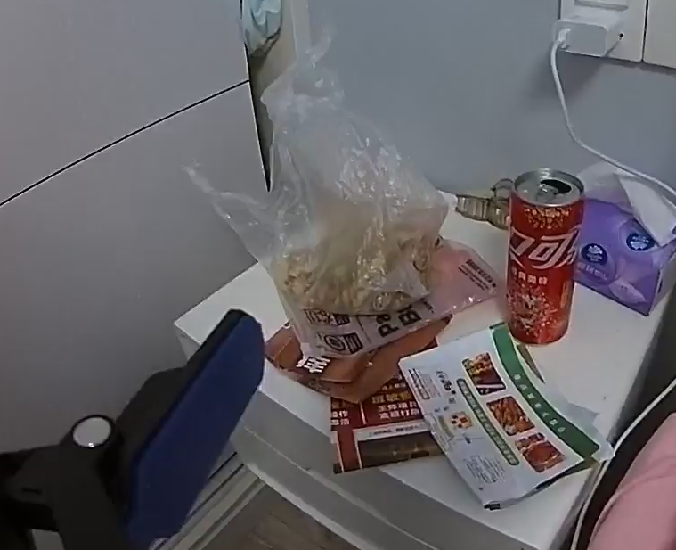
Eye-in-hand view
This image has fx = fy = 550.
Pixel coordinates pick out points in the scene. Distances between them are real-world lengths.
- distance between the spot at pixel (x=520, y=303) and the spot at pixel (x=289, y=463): 29.4 centimeters
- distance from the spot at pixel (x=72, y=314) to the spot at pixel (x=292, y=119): 34.6 centimeters
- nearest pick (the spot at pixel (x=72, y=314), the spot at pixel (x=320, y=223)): the spot at pixel (x=320, y=223)
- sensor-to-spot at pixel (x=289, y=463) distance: 54.8 centimeters
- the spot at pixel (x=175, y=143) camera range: 62.3 centimeters
